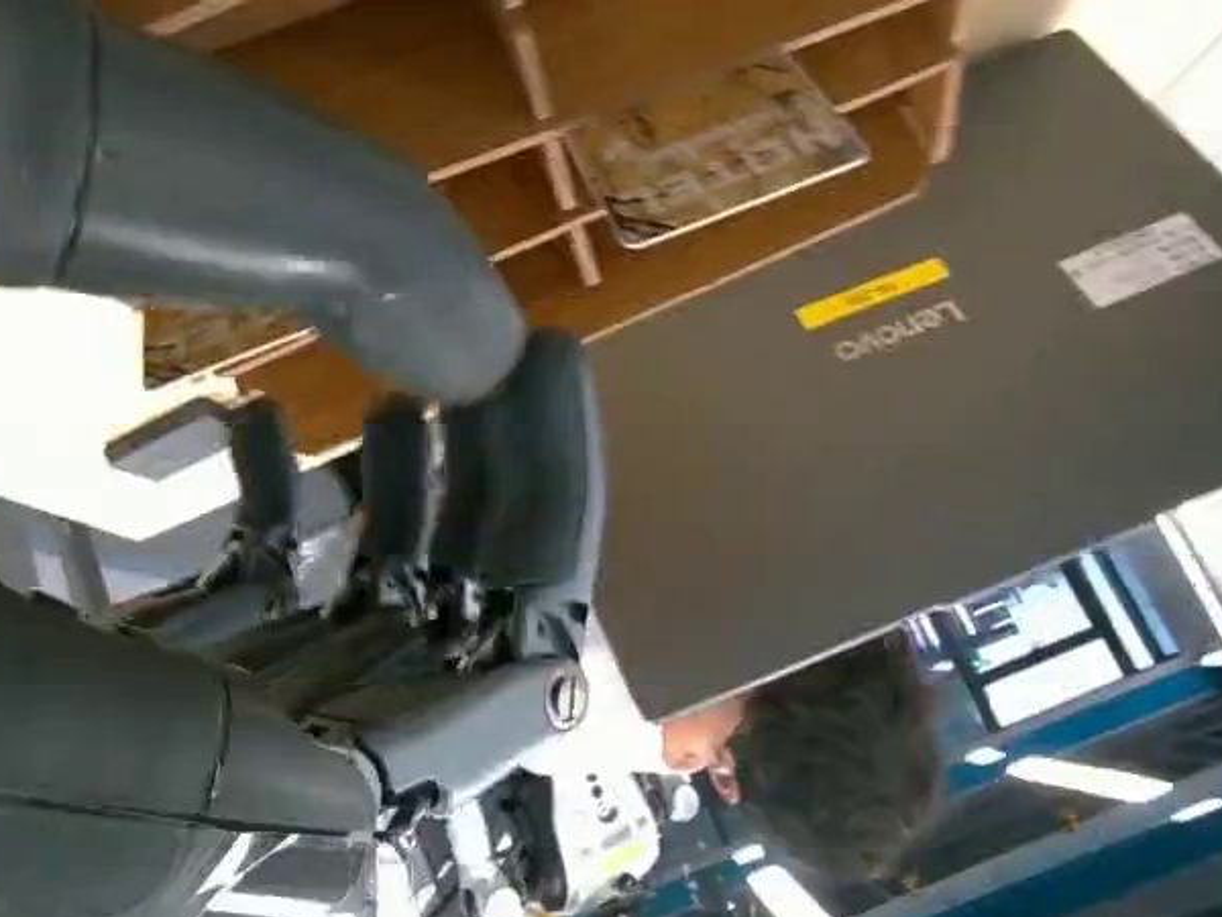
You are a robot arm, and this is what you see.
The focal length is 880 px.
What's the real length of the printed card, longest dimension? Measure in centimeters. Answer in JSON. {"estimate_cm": 5.6}
